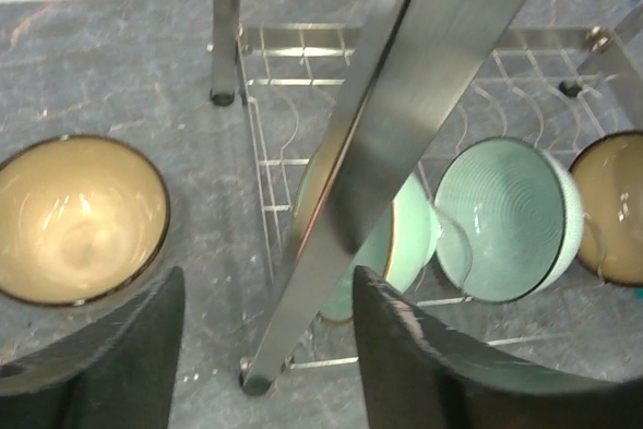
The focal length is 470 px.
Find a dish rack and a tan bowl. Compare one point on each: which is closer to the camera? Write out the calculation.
Dish rack: at (557, 93), depth ≈ 51.0 cm
Tan bowl: at (68, 213), depth ≈ 36.0 cm
Comparison: 36.0 < 51.0
Closer: tan bowl
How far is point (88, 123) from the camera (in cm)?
42.4
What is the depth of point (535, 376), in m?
0.068
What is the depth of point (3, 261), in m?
0.299
